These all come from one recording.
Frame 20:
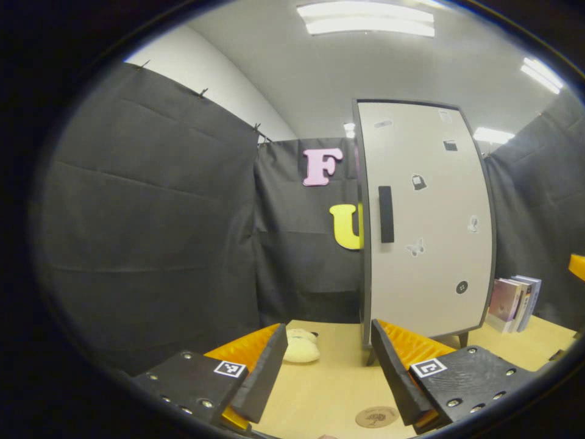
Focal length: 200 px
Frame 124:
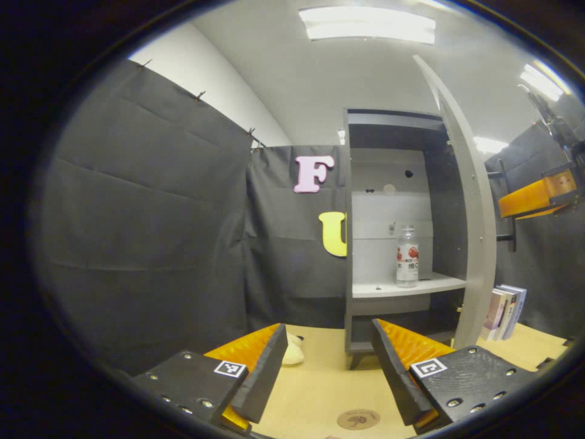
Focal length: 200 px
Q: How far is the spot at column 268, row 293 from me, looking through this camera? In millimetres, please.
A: Seen from the camera, the spot at column 268, row 293 lies at a depth of 1317 millimetres.
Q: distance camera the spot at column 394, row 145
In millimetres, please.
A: In this image, the depth of the spot at column 394, row 145 is roughly 727 millimetres.
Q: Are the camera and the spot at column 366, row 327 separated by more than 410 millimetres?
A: Yes
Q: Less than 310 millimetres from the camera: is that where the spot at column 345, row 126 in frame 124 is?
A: No
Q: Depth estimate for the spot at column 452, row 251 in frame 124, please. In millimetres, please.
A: The camera's distance to the spot at column 452, row 251 in frame 124 comes out to 509 millimetres.
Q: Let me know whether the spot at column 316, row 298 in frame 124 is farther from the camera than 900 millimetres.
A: Yes
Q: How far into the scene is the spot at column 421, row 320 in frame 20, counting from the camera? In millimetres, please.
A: The distance between the lens and the spot at column 421, row 320 in frame 20 is 365 millimetres.
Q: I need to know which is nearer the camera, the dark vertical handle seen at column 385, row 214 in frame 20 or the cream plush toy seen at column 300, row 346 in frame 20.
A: The nearer to the camera, of the dark vertical handle seen at column 385, row 214 in frame 20 and the cream plush toy seen at column 300, row 346 in frame 20, is the dark vertical handle.
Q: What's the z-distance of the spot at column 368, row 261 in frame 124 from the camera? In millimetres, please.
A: The spot at column 368, row 261 in frame 124 has a depth from the camera of 753 millimetres.
